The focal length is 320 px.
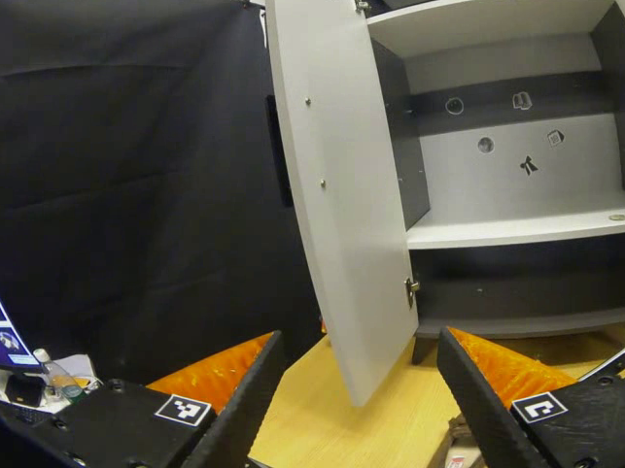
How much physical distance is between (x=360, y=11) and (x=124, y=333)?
1007 mm

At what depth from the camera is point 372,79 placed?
45.0 centimetres

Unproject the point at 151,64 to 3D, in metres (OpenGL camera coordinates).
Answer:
(-0.500, 0.523, -0.688)

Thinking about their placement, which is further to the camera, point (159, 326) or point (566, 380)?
point (159, 326)

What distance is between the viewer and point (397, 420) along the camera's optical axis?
1.481 feet

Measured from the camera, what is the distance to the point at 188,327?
84.1 centimetres

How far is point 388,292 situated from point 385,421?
28.6 cm

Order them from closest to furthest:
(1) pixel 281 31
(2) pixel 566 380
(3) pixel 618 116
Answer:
1. (2) pixel 566 380
2. (1) pixel 281 31
3. (3) pixel 618 116

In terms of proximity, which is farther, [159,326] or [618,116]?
[159,326]

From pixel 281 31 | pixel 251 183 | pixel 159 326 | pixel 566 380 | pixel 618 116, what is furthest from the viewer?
pixel 251 183

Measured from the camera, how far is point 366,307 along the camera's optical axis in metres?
0.412

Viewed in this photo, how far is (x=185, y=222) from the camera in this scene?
0.844m

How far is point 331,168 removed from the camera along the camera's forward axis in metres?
0.350

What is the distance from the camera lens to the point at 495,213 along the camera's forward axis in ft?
2.221

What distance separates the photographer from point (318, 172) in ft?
1.073

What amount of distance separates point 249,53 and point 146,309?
1.004m

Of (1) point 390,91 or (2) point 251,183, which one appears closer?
(1) point 390,91

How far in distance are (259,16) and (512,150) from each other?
3.607 ft

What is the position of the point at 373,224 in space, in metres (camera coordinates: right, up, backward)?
(0.087, 0.015, -0.440)

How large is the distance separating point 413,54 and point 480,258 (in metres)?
0.648

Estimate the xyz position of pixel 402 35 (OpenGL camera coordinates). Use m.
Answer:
(0.172, 0.472, -0.506)

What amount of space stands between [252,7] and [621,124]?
1.324 meters

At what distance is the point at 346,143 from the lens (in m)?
0.378
